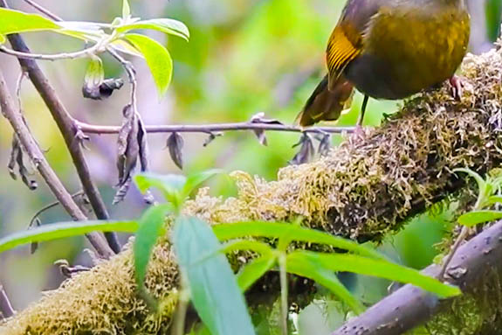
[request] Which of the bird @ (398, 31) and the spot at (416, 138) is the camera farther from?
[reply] the bird @ (398, 31)
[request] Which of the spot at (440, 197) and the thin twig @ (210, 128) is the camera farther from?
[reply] the thin twig @ (210, 128)
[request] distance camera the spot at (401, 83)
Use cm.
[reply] roughly 83.5cm
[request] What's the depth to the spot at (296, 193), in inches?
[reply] roughly 28.1in
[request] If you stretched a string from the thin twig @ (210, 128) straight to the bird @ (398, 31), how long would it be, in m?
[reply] roughly 0.128m
